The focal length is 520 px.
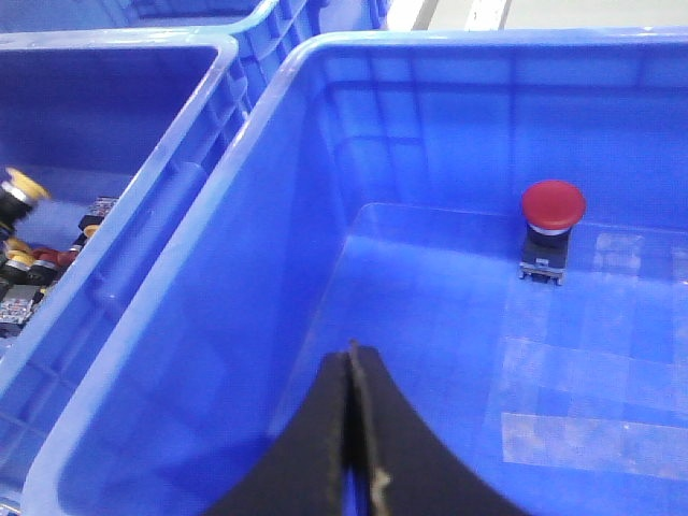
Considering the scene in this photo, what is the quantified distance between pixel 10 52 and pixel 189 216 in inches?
11.54

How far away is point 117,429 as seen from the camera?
22.4cm

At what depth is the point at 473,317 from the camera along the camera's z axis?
0.38 m

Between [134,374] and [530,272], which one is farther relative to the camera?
[530,272]

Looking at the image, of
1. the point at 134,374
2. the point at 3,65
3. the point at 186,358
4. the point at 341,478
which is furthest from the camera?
the point at 3,65

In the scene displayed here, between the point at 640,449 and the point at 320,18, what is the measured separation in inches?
16.38

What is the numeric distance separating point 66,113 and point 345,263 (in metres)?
0.30

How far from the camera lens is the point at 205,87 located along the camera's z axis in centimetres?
34.1

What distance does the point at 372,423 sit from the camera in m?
0.08

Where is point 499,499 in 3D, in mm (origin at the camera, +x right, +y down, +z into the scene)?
(18, 31, 64)

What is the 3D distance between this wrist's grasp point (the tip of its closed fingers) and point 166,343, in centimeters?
15.7

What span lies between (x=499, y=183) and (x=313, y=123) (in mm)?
144

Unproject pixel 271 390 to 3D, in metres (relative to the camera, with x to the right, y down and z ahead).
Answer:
(-0.051, 0.095, 0.348)

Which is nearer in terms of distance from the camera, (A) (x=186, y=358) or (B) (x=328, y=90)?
(A) (x=186, y=358)

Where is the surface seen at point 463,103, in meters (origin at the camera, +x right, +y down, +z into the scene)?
(0.076, -0.094, 0.347)

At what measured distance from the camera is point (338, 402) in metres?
0.09

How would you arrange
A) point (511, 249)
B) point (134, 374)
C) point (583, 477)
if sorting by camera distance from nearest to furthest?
point (134, 374)
point (583, 477)
point (511, 249)

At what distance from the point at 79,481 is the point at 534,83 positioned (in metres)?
0.31

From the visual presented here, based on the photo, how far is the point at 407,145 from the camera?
0.39 metres

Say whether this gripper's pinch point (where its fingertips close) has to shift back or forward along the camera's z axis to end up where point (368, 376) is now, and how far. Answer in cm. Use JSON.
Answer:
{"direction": "back", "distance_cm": 1.8}

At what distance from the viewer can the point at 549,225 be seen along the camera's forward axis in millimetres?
322

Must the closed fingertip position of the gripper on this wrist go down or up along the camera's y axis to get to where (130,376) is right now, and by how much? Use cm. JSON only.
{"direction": "down", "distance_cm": 2.4}

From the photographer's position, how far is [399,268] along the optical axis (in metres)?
0.41

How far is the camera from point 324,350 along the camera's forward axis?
38.1cm

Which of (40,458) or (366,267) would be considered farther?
(366,267)

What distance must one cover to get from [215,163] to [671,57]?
10.67 inches

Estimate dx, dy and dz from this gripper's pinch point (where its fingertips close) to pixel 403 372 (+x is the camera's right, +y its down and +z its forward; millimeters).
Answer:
(37, 54, 244)
